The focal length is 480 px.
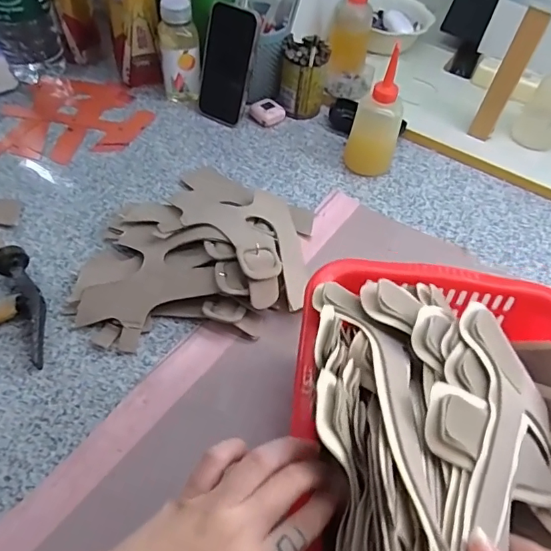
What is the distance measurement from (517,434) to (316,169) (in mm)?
435

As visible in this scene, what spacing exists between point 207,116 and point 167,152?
0.321 feet

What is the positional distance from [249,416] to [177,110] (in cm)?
47.5

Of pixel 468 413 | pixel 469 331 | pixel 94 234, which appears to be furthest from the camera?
pixel 94 234

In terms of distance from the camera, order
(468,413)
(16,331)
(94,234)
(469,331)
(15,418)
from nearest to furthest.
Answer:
1. (468,413)
2. (469,331)
3. (15,418)
4. (16,331)
5. (94,234)

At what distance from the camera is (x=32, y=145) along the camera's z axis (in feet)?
2.070

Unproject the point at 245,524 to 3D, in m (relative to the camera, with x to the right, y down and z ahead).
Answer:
(-0.016, 0.130, 0.245)

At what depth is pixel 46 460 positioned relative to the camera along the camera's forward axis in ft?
1.305

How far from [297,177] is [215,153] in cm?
12.0

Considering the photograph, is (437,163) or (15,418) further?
(437,163)

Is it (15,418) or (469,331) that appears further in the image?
(15,418)

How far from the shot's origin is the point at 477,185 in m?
0.661

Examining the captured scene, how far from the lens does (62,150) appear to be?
635mm

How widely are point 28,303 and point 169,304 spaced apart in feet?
0.439

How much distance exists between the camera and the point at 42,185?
593 millimetres

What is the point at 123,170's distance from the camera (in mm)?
625

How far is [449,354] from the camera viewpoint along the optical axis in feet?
1.104

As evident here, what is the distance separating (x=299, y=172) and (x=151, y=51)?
0.944 ft

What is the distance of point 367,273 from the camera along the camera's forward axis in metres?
0.420

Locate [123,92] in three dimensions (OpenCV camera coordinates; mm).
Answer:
(-230, -275, 725)

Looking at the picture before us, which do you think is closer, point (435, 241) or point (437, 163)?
point (435, 241)

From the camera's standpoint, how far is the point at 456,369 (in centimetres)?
33.0

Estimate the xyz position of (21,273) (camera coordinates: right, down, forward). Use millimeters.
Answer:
(-262, -2, 490)
